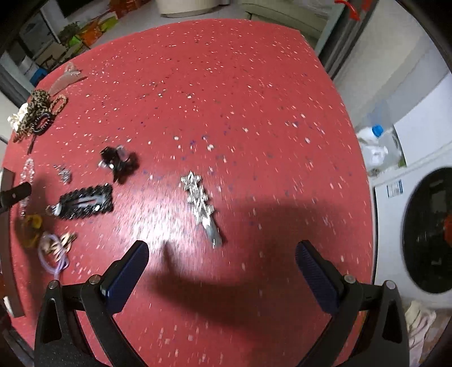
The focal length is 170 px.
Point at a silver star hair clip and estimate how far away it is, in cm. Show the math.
Position in the image: (201, 209)
Endpoints: (188, 174), (217, 246)
Size in pixels = √((217 − 188)² + (246 − 174)²) = 78 px
Actual size ≈ 6.2 cm
Distance = focal length × actual size ÷ size in pixels = 170 × 6.2 ÷ 78 = 13.5 cm
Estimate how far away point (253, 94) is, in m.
0.168
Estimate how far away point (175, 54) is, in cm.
18.9
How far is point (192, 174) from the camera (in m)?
0.141
